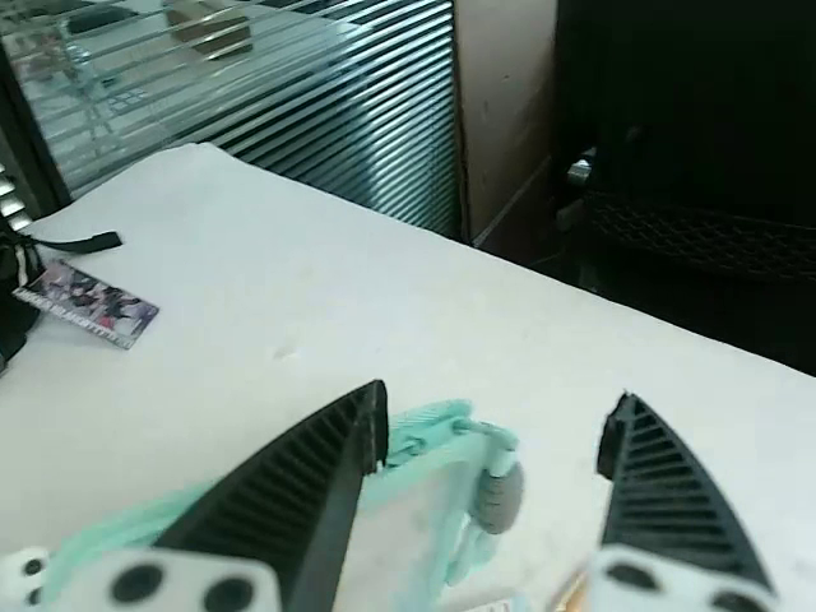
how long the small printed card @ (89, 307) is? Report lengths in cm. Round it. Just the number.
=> 10
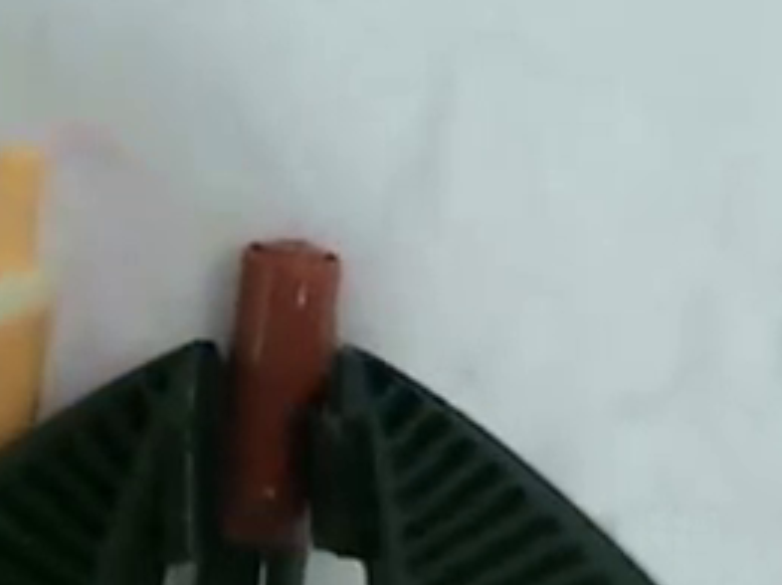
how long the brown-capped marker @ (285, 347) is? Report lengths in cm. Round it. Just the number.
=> 3
